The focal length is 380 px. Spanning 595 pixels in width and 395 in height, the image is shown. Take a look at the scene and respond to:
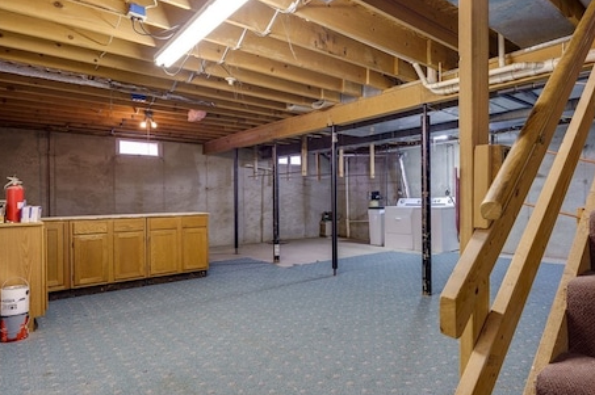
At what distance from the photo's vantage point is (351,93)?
16.1ft

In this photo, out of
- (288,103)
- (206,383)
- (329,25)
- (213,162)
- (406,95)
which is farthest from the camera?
(213,162)

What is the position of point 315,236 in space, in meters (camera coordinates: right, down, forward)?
(0.57, 1.11, 10.67)

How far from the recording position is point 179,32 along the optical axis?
9.60 feet

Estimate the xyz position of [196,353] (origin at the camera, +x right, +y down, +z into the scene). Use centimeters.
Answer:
(-72, 114, 288)

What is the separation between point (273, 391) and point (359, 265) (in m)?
4.03

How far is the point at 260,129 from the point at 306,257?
101 inches

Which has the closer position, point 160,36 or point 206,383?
point 206,383

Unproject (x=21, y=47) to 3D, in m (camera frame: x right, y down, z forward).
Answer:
(-2.37, -1.31, 3.60)

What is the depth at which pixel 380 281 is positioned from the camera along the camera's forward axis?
16.1 feet

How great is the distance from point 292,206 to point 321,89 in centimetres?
558

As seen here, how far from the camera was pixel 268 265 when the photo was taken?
6456 mm

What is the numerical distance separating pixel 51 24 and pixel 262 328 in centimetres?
307

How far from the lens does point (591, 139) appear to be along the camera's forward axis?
565 cm

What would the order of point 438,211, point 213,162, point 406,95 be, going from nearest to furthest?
point 406,95 → point 438,211 → point 213,162

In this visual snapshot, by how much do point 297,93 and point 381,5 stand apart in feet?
8.00

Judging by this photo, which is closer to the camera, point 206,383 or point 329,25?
point 206,383

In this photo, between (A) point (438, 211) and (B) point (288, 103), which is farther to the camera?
(A) point (438, 211)

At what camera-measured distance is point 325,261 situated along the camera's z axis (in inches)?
258

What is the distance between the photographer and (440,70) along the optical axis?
3.86 metres

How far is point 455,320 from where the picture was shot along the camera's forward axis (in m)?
0.87

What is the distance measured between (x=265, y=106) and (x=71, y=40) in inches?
108

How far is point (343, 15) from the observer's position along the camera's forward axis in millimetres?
2952
